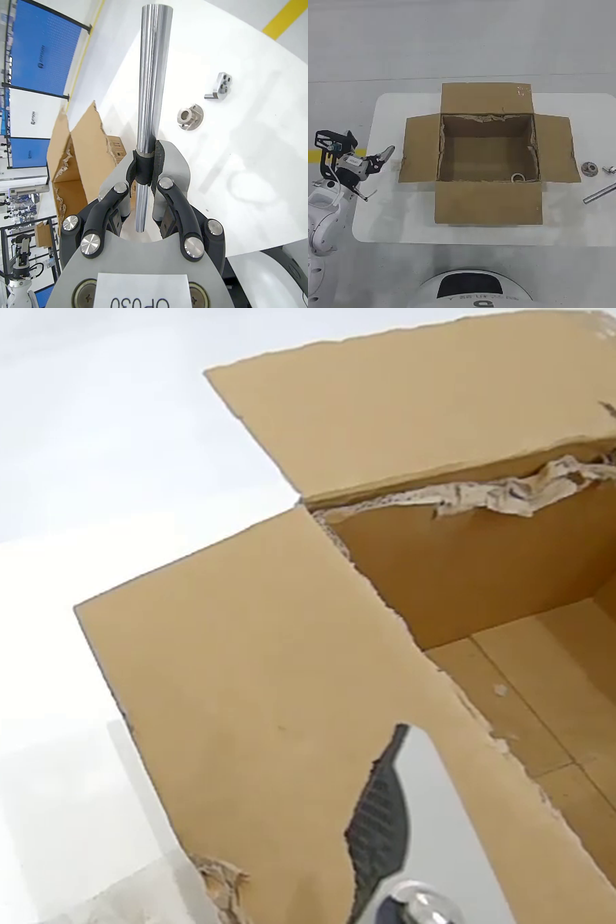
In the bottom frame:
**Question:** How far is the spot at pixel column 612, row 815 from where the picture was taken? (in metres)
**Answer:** 0.45

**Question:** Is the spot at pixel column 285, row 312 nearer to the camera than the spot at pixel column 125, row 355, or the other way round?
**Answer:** spot at pixel column 125, row 355

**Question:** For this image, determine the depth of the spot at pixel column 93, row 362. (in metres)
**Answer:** 1.90

